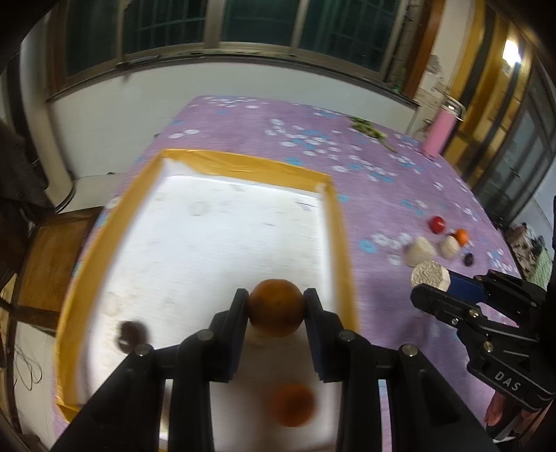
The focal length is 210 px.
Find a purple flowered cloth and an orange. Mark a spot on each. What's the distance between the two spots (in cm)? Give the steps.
Purple flowered cloth: at (389, 193), depth ≈ 33.8 cm
Orange: at (277, 303), depth ≈ 10.6 cm
Offset across the image ≈ 23.3 cm
Depth offset = 33.8 - 10.6 = 23.2 cm
Straight-line distance = √(offset across the image² + depth offset²) = √(23.3² + 23.2²) = 32.9 cm
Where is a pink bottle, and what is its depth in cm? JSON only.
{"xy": [441, 132], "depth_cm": 45.8}
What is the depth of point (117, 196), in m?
0.231
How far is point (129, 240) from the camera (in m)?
0.192
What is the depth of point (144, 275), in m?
0.175
